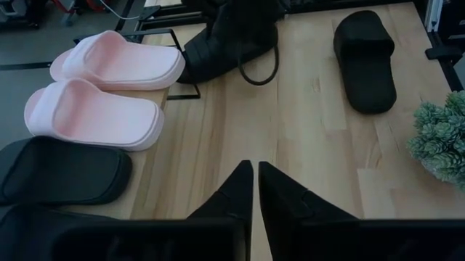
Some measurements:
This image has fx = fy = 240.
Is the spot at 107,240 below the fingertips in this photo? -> yes
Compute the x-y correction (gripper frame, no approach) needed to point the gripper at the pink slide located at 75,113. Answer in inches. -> 9.6 to the left, then 1.4 down
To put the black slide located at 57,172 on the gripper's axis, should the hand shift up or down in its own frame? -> down
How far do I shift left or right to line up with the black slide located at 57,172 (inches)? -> 9.6 to the left
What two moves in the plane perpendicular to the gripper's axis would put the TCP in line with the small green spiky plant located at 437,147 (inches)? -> 10.5 to the right, then 2.9 down
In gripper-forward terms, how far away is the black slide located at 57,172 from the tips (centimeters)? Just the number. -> 17.1
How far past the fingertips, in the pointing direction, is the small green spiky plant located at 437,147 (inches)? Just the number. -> 7.7
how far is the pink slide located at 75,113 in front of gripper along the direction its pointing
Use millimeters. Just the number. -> 233
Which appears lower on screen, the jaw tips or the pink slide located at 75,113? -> the jaw tips
